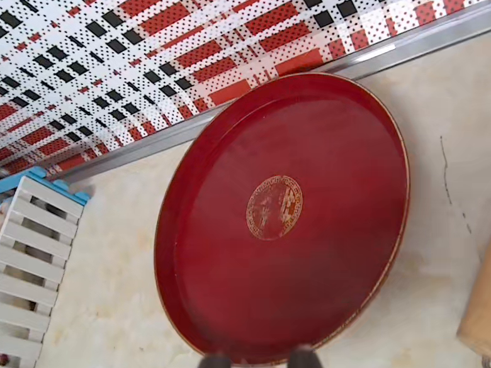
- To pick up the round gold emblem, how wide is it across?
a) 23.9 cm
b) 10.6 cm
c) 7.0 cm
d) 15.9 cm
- c)
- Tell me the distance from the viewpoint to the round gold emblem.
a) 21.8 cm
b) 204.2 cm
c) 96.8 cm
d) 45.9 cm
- d)
